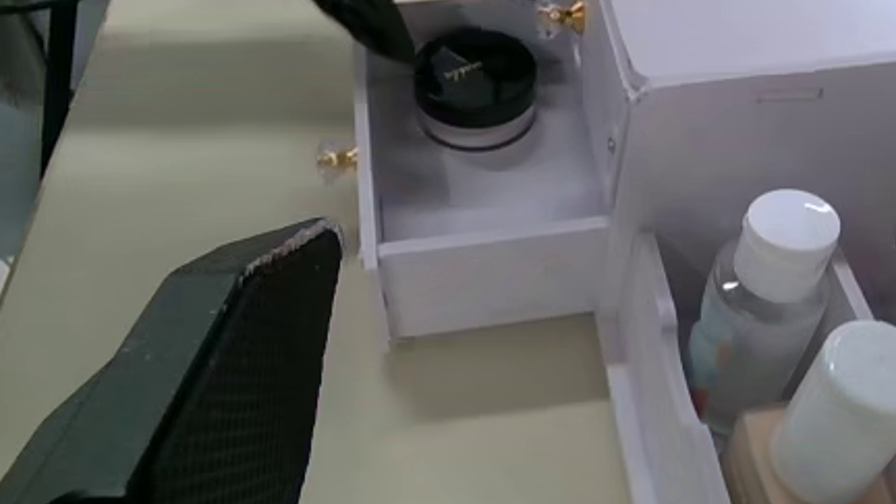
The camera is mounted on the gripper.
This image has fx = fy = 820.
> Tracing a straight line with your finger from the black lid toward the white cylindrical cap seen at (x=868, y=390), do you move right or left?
right
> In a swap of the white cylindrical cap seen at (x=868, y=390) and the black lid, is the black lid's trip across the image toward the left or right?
right
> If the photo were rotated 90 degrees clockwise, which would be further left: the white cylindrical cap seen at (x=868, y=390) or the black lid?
the white cylindrical cap
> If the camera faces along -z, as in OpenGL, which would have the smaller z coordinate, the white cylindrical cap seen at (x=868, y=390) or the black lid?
the black lid
